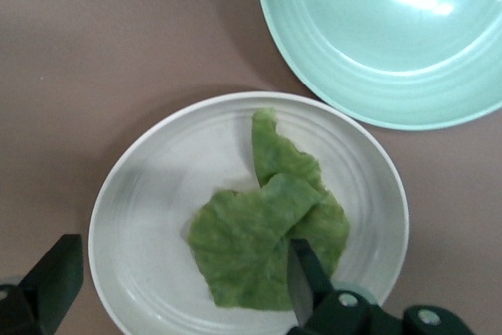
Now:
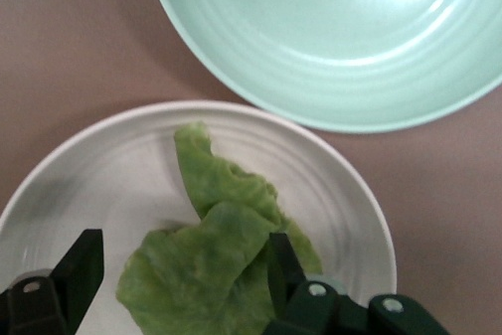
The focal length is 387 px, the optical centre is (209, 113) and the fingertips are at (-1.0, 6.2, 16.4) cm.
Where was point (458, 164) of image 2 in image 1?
[466, 163]
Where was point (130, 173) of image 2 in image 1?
[208, 142]
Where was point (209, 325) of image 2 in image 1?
[255, 268]
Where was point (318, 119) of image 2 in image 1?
[364, 115]
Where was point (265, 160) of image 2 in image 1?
[316, 143]
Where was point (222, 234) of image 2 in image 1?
[278, 197]
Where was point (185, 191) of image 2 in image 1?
[253, 160]
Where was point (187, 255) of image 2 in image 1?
[249, 212]
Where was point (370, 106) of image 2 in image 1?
[406, 110]
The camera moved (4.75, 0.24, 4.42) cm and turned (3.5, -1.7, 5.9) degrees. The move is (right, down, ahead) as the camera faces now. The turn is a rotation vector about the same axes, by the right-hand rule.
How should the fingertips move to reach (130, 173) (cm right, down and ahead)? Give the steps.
Same point in image 1: (208, 142)
Lens distortion: small
Corrected for the turn = (208, 142) rotated by (-3.5, 1.7, -5.9) degrees = (224, 165)
Parallax in x = 224 − 130 = 94 px
Pixels from centre = 224 − 209 = 15 px
Depth = (focal length × move right − pixels from centre × move ahead) ÷ parallax = (387 × 4.75 − 15 × 4.42) ÷ 94 = (1838.25 − 66.3) ÷ 94 = 1771.95 ÷ 94 = 18.9 cm
Right of the camera = (x − centre x) × depth ÷ focal length = (130 − 209) × 18.9 ÷ 387 = -3.9 cm
Down from the camera = (y − centre y) × depth ÷ focal length = (173 − 113) × 18.9 ÷ 387 = 2.9 cm
Offset = (right, down, depth) − fingertips = (-3.9, 2.9, 18.9) − (-1.0, 6.2, 16.4) = (-2.9, -3.3, 2.5) cm
Between the fingers? no
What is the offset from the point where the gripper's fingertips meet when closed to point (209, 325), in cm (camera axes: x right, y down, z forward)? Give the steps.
Same point in image 1: (255, 268)
Lens distortion: small
Corrected for the turn = (255, 268) rotated by (-3.5, 1.7, -5.9) degrees = (286, 291)
Parallax in x = 286 − 209 = 77 px
Pixels from centre = 286 − 209 = 77 px
Depth = (focal length × move right − pixels from centre × move ahead) ÷ parallax = (387 × 4.75 − 77 × 4.42) ÷ 77 = (1838.25 − 340.34) ÷ 77 = 1497.91 ÷ 77 = 19.5 cm
Right of the camera = (x − centre x) × depth ÷ focal length = (209 − 209) × 19.5 ÷ 387 = 0.0 cm
Down from the camera = (y − centre y) × depth ÷ focal length = (325 − 113) × 19.5 ÷ 387 = 10.7 cm
Offset = (right, down, depth) − fingertips = (0.0, 10.7, 19.5) − (-1.0, 6.2, 16.4) = (1.0, 4.5, 3.1) cm
Between the fingers? no
